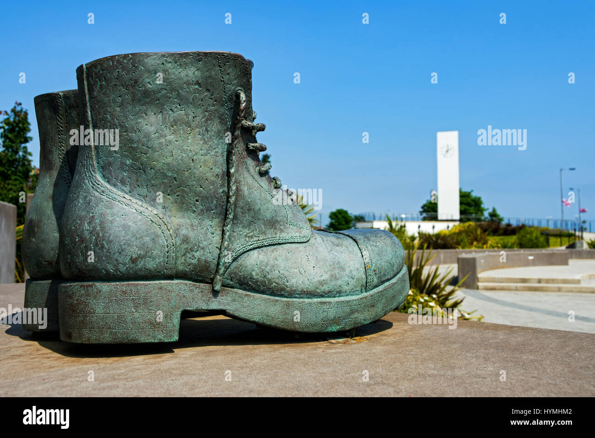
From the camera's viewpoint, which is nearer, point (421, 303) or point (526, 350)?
point (526, 350)

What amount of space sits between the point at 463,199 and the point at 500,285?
6879 centimetres

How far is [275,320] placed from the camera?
6.69 feet

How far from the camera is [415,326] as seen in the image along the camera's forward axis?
2.64 metres

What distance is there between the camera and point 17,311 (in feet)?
10.6

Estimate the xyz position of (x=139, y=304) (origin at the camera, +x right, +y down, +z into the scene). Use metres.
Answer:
(-0.61, 0.33, 1.87)

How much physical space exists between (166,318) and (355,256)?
867 mm

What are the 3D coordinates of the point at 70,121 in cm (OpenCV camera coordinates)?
(-113, -48, 242)

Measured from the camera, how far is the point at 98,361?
1.88 metres

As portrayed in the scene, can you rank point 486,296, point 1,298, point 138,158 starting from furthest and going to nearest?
point 486,296 > point 1,298 > point 138,158

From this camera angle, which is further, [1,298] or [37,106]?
[1,298]

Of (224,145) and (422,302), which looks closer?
(224,145)

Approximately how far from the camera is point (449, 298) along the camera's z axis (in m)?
6.36

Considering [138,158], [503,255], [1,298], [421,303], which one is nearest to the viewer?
[138,158]

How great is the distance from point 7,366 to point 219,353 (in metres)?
0.79

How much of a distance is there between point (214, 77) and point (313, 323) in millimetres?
1112

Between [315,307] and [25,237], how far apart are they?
1500 mm

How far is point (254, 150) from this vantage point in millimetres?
2174

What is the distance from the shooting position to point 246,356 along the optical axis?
1.94 m

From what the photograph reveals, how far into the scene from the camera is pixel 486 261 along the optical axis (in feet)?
44.9

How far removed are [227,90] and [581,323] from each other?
6391 millimetres

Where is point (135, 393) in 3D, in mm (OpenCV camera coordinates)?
(-477, 514, 1437)

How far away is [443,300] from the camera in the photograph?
6.18 metres
